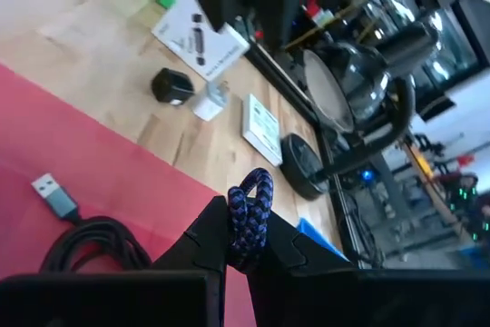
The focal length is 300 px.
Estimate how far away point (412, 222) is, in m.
2.950
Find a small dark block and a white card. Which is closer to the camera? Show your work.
Small dark block: pixel (172, 86), depth ≈ 33.5 cm
White card: pixel (262, 123), depth ≈ 49.7 cm
Depths: 33.5 < 49.7
Answer: small dark block
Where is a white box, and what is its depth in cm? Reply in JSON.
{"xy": [198, 40], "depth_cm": 42.5}
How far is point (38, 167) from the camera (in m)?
0.198
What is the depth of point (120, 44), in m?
0.354
